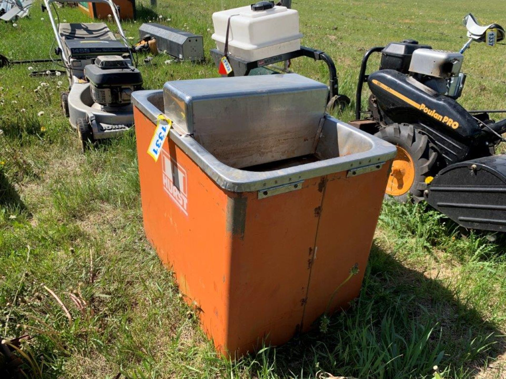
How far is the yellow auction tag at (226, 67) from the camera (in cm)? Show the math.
Edges: (225, 56), (225, 75)
Physical span ≈ 16.3 cm
Span in pixels = 75 - 56 = 19 px
Focal length ≈ 420 px
Depth = focal length * physical span / span in pixels = 420 * 16.3 / 19 = 360.3 cm
